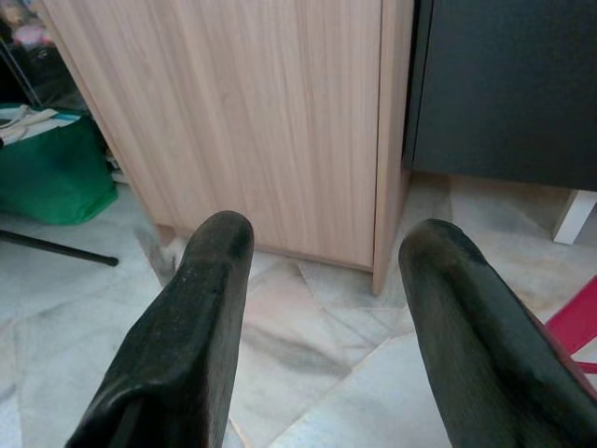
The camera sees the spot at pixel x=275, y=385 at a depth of 27 in.
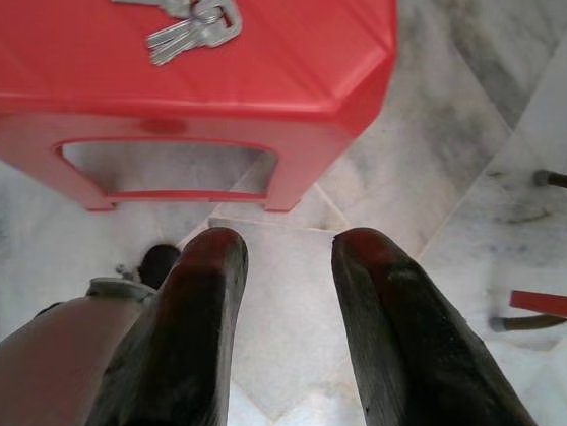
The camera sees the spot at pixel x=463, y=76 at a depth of 28 in.
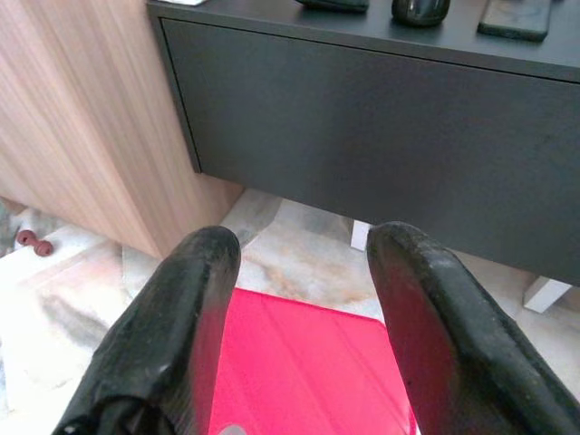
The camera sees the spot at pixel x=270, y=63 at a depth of 21 in.
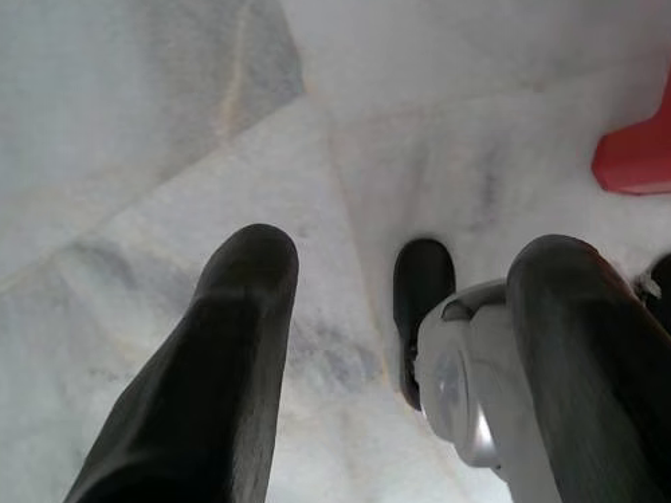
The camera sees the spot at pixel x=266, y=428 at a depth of 3 in.
